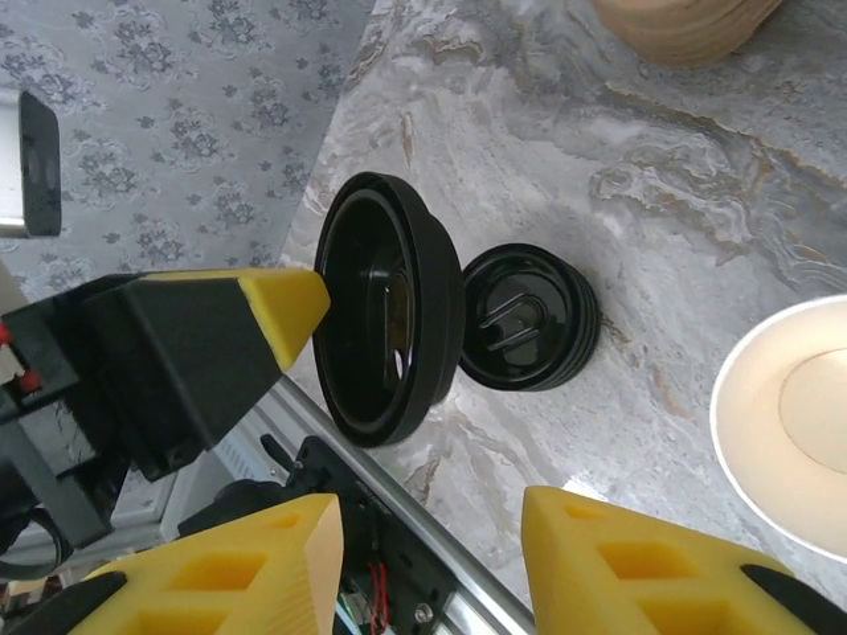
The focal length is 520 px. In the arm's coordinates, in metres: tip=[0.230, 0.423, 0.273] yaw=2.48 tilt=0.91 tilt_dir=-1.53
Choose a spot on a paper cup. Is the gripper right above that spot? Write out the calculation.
Paper cup: at (777, 413)
Where the gripper would land: (723, 446)
Gap right in the image ≈ 0.028 m
Gap up in the image ≈ 0.017 m
Image right, in the arm's axes = (cos(yaw), sin(yaw)) = (cos(2.48), sin(2.48)) = (-0.789, 0.614)
Image up, in the arm's axes = (-sin(yaw), cos(yaw)) = (-0.614, -0.789)
Move = gap right × image right + gap up × image up = 0.028 × (-0.789, 0.614) + 0.017 × (-0.614, -0.789) = (-0.033, 0.004) m
Goal = tip + move = (0.230, 0.423) + (-0.033, 0.004) = (0.197, 0.427) m
Length of the move = √((-0.033)² + 0.004²) = 0.033 m
Lined up (within 0.02 m)? 0.033 ≥ 0.02, so no
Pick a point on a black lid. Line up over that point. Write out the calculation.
Black lid: at (534, 311)
Where the gripper would land: (723, 446)
Gap right in the image ≈ -0.087 m
Gap up in the image ≈ 0.083 m
Image right, in the arm's axes = (cos(yaw), sin(yaw)) = (cos(2.48), sin(2.48)) = (-0.789, 0.614)
Image up, in the arm's axes = (-sin(yaw), cos(yaw)) = (-0.614, -0.789)
Move = gap right × image right + gap up × image up = -0.087 × (-0.789, 0.614) + 0.083 × (-0.614, -0.789) = (0.018, -0.119) m
Goal = tip + move = (0.230, 0.423) + (0.018, -0.119) = (0.248, 0.304) m
Length of the move = √(0.018² + (-0.119)²) = 0.120 m
Lined up before moving (within 0.02 m)? 0.120 ≥ 0.02, so no
